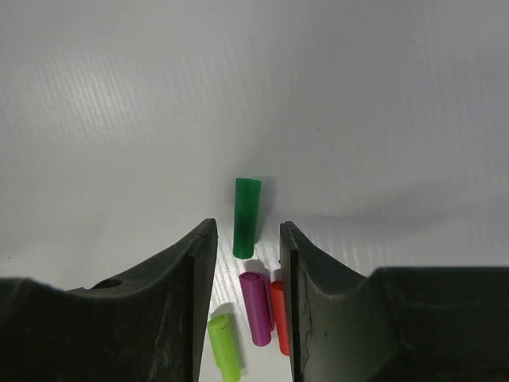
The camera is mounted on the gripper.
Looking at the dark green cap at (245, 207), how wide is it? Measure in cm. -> 1.2 cm.
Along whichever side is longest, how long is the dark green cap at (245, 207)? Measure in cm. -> 4.1 cm.
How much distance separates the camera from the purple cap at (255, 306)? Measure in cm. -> 16.5 cm.
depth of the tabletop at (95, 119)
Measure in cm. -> 16.4 cm.
